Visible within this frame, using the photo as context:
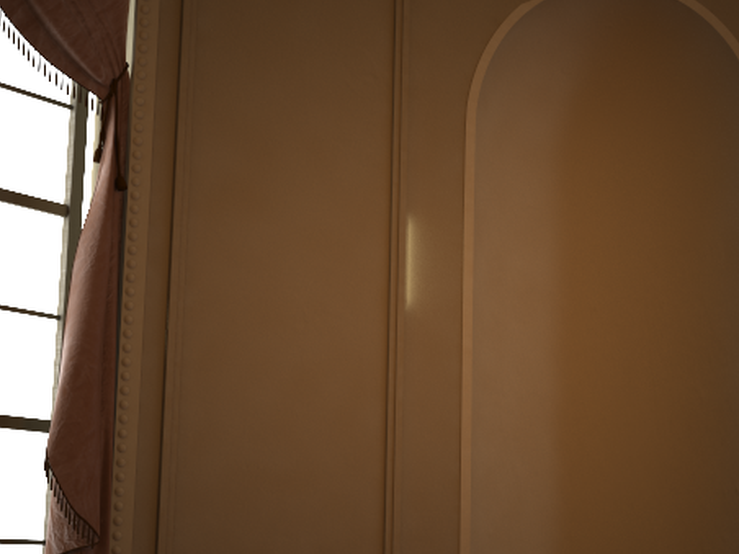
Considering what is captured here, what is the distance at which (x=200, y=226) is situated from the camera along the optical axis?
13.5 ft

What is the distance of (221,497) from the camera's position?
4.00 meters

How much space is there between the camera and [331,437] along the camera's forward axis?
415 cm

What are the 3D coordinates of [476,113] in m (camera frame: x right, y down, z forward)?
(0.34, -0.52, 4.59)

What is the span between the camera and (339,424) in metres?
4.16

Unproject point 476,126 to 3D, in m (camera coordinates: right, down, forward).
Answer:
(0.34, -0.48, 4.61)

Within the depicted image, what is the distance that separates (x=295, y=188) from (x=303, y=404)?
0.63m

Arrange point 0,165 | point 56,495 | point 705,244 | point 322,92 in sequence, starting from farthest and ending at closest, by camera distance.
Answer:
point 705,244, point 322,92, point 0,165, point 56,495

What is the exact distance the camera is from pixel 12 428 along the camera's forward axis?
397 centimetres

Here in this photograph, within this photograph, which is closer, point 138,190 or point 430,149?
point 138,190

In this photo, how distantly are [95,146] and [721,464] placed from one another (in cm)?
216

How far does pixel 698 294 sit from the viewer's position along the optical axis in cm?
471

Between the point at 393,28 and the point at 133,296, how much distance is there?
3.86 ft

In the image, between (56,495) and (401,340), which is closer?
(56,495)

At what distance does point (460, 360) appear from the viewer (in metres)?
4.29

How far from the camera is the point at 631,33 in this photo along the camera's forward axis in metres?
4.79

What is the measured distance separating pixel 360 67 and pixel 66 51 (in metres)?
0.88

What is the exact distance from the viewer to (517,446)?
15.3 ft

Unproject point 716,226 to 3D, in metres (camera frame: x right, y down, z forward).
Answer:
(1.13, -0.16, 4.69)

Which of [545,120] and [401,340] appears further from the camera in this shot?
[545,120]

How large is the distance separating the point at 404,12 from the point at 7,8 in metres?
1.18

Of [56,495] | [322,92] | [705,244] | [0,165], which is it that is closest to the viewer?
[56,495]

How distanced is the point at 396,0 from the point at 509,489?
157 centimetres
